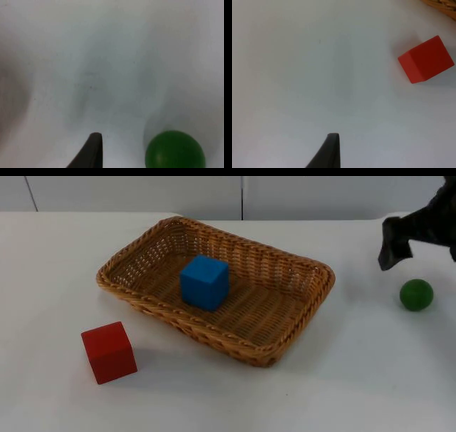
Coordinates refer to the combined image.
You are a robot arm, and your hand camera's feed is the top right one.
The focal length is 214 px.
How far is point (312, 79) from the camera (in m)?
0.335
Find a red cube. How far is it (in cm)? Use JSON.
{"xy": [425, 60], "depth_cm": 29.8}
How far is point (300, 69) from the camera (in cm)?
33.5
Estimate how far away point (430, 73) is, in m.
0.297
